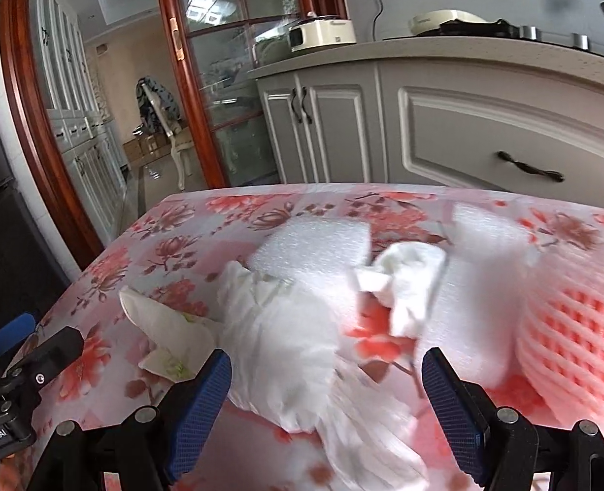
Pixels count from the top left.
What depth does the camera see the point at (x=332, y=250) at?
187 millimetres
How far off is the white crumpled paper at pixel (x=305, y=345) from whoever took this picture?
130 millimetres
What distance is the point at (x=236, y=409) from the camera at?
161 millimetres
